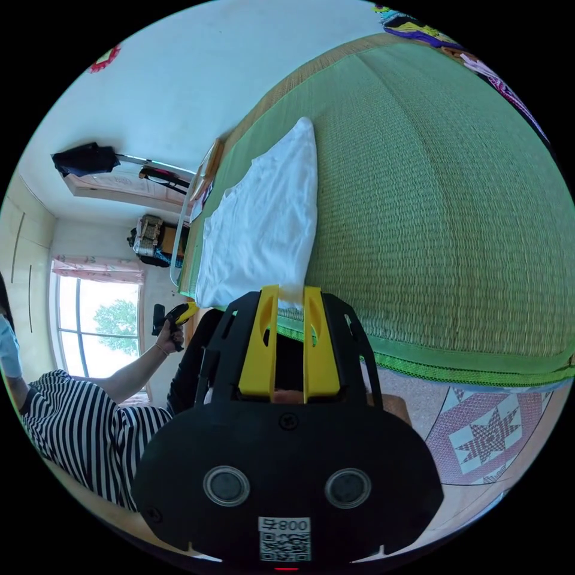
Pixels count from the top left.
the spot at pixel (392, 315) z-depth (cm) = 18
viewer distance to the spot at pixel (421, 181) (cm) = 15
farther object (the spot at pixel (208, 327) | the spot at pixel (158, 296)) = spot at pixel (158, 296)
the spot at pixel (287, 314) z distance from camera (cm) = 30
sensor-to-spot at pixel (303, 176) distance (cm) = 30
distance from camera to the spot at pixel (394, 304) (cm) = 18
